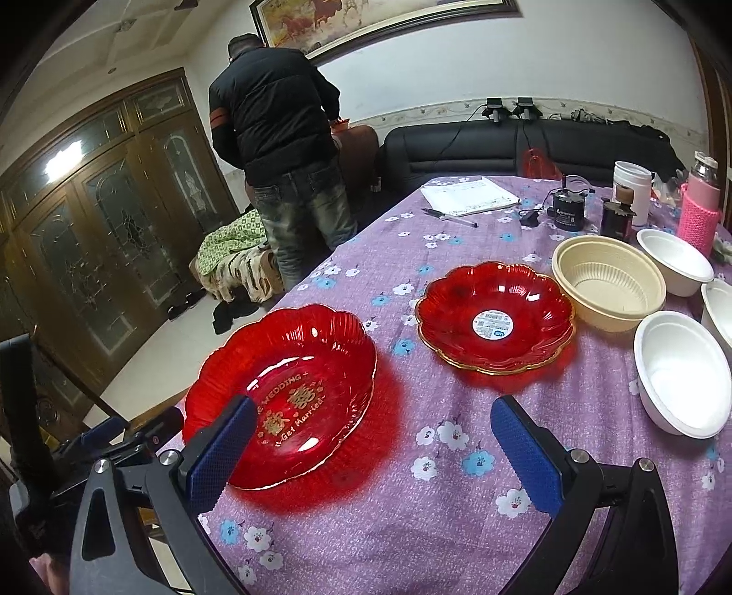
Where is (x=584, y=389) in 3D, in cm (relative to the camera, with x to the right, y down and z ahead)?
(18.1, 6.4, 18.6)

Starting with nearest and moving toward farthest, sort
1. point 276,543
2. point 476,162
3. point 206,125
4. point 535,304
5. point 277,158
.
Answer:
point 276,543 < point 535,304 < point 277,158 < point 476,162 < point 206,125

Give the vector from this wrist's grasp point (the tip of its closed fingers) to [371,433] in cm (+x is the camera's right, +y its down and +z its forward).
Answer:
(-0.3, 6.2, 8.9)

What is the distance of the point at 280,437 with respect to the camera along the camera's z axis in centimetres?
23.3

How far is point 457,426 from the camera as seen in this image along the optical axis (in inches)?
7.85

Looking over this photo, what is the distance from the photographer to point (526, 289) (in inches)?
10.70

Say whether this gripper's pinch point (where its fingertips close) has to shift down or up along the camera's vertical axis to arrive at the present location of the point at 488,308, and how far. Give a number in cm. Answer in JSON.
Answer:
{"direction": "up", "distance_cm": 4.3}

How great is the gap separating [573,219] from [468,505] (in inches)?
17.18

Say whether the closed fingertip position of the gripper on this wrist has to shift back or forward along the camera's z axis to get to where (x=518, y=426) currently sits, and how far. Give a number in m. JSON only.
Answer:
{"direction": "back", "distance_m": 0.045}

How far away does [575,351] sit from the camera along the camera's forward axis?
217 millimetres

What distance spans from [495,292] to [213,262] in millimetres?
2190

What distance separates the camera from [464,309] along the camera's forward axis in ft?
0.987

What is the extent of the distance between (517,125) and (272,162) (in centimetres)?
122.5

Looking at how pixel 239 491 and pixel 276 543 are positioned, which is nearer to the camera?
pixel 276 543

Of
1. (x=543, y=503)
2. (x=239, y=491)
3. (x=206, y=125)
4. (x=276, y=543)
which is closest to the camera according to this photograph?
(x=543, y=503)

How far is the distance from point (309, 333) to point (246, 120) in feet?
3.288

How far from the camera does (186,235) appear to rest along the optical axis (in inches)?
98.55

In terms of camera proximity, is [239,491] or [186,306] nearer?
[239,491]

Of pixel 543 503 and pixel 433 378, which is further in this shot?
pixel 433 378

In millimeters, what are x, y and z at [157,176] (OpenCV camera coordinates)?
(-2231, -1426, 1997)

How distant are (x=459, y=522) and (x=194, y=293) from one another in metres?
2.987

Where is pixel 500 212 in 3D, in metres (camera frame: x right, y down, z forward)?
(0.240, -0.193, 0.469)

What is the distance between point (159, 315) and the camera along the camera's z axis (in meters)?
2.338

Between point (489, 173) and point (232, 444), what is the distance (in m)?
1.548

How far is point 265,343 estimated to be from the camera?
30.9cm

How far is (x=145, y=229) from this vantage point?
6.739 feet

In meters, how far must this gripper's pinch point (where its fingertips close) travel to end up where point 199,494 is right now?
0.090
